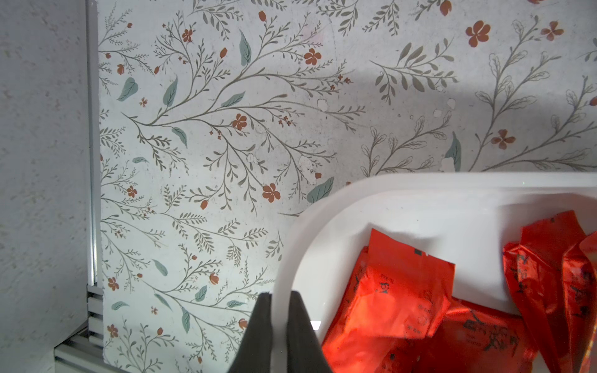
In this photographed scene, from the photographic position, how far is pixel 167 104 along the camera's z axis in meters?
0.243

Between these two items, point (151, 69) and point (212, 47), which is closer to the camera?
point (212, 47)

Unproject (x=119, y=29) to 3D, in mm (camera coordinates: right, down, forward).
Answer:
(-200, -178, 254)

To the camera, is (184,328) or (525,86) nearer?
(525,86)

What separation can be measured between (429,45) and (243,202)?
21.4 centimetres

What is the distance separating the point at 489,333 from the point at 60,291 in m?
0.500

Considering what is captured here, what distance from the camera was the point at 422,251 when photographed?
0.158 m

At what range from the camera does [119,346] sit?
290mm

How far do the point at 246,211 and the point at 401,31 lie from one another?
21.0 centimetres

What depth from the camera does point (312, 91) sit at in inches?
7.86

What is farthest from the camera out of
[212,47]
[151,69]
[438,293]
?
[151,69]

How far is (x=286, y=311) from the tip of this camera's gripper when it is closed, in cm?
2.0

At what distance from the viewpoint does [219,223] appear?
236 mm

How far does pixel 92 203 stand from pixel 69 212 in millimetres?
36

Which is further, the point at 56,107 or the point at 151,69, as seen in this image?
the point at 56,107

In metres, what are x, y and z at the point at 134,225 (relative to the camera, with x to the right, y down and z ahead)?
(-0.193, 0.049, 0.269)

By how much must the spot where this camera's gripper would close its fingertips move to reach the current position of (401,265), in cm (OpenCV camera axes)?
(7.5, -0.2, 3.8)

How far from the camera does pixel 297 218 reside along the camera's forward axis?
211mm

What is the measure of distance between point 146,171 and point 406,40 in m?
0.303

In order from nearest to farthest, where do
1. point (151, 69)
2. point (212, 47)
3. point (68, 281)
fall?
point (212, 47), point (151, 69), point (68, 281)

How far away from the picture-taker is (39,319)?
0.957 feet

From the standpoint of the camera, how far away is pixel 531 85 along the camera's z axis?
0.157 meters

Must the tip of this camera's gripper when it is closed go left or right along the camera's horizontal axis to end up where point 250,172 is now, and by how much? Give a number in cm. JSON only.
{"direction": "left", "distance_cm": 3.8}

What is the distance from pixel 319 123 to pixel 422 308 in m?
0.154

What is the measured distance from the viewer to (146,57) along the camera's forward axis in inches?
9.71

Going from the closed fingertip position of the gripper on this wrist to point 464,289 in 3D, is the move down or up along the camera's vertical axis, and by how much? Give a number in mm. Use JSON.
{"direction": "down", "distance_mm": 21}

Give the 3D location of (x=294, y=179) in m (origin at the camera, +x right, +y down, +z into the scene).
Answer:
(0.009, -0.005, 0.210)
